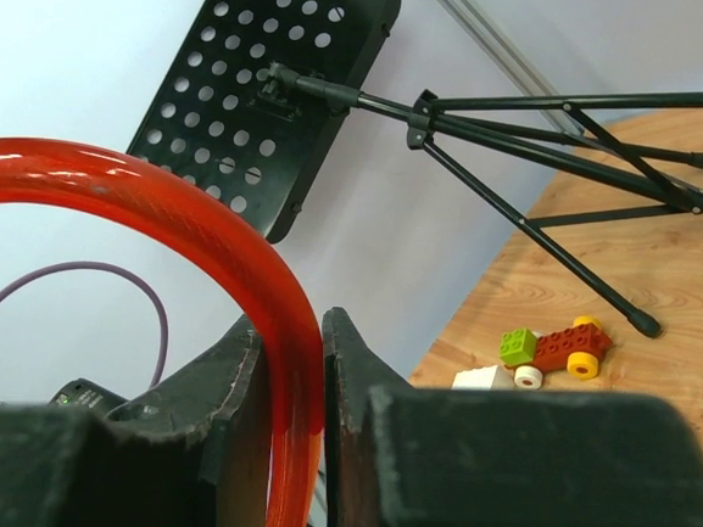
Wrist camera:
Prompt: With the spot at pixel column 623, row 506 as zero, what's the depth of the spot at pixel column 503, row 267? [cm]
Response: 76.2

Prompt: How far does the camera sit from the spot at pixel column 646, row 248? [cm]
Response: 59.1

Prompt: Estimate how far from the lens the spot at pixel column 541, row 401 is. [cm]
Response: 3.5

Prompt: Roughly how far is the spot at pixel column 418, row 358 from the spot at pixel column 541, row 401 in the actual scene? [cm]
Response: 85.4

